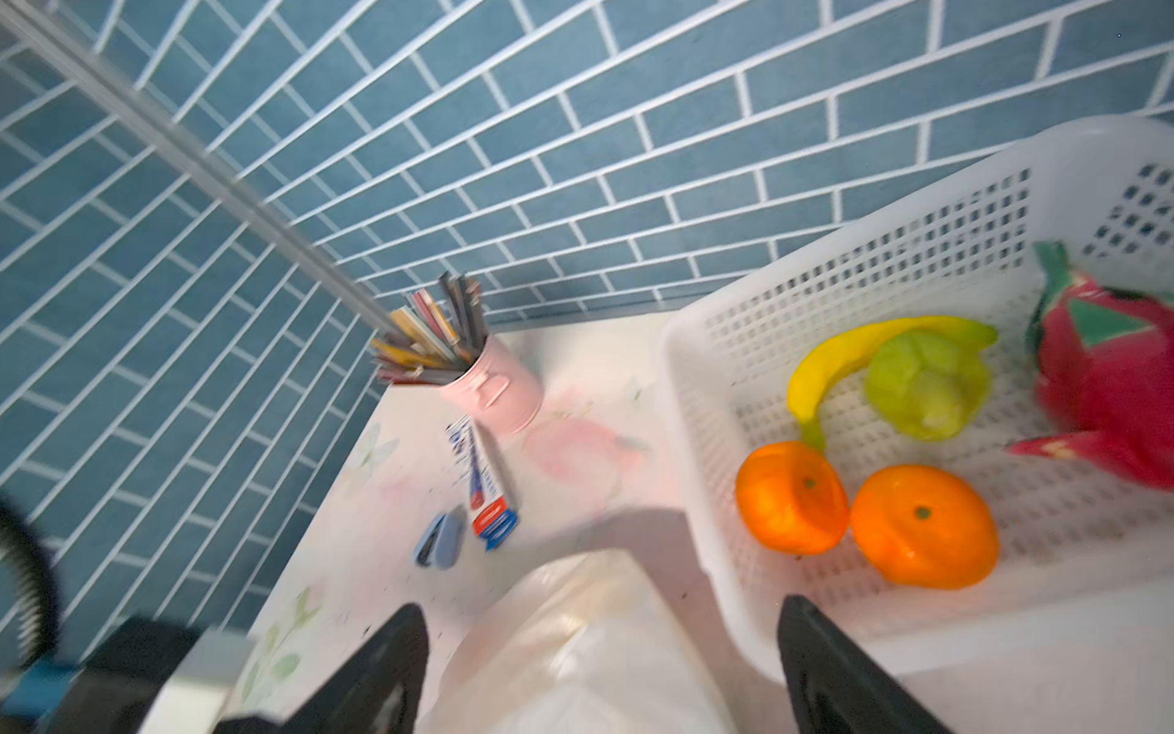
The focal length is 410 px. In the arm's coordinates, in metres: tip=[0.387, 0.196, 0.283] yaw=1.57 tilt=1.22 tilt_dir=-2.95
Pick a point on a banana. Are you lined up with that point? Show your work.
Banana: at (839, 363)
Spot straight below the gripper: (774, 710)
Gap right in the picture ≈ 0.118 m
Gap up in the picture ≈ 0.220 m
Picture right, in the arm's axes = (cos(yaw), sin(yaw)) = (cos(1.57), sin(1.57)) = (0.001, 1.000)
Picture up, in the arm's axes = (-sin(yaw), cos(yaw)) = (-1.000, 0.001)
Move = gap right × picture right + gap up × picture up = 0.118 × (0.001, 1.000) + 0.220 × (-1.000, 0.001) = (-0.220, 0.118) m
New position = tip + move = (0.387, 0.196) + (-0.220, 0.118) = (0.167, 0.314) m
Length of the move = √((-0.220)² + 0.118²) = 0.250 m
Lined up (within 0.02 m)? 0.250 ≥ 0.02, so no
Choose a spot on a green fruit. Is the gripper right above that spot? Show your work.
Green fruit: at (921, 386)
Spot straight below the gripper: (774, 710)
Gap right in the picture ≈ 0.152 m
Gap up in the picture ≈ 0.163 m
Picture right, in the arm's axes = (cos(yaw), sin(yaw)) = (cos(1.57), sin(1.57)) = (0.001, 1.000)
Picture up, in the arm's axes = (-sin(yaw), cos(yaw)) = (-1.000, 0.001)
Move = gap right × picture right + gap up × picture up = 0.152 × (0.001, 1.000) + 0.163 × (-1.000, 0.001) = (-0.163, 0.152) m
New position = tip + move = (0.387, 0.196) + (-0.163, 0.152) = (0.224, 0.348) m
Length of the move = √((-0.163)² + 0.152²) = 0.223 m
Lined up (within 0.02 m)? 0.223 ≥ 0.02, so no
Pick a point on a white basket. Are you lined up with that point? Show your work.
White basket: at (825, 286)
Spot straight below the gripper: (774, 710)
Gap right in the picture ≈ 0.122 m
Gap up in the picture ≈ 0.255 m
Picture right, in the arm's axes = (cos(yaw), sin(yaw)) = (cos(1.57), sin(1.57)) = (0.001, 1.000)
Picture up, in the arm's axes = (-sin(yaw), cos(yaw)) = (-1.000, 0.001)
Move = gap right × picture right + gap up × picture up = 0.122 × (0.001, 1.000) + 0.255 × (-1.000, 0.001) = (-0.255, 0.122) m
New position = tip + move = (0.387, 0.196) + (-0.255, 0.122) = (0.132, 0.318) m
Length of the move = √((-0.255)² + 0.122²) = 0.283 m
Lined up (within 0.02 m)? 0.283 ≥ 0.02, so no
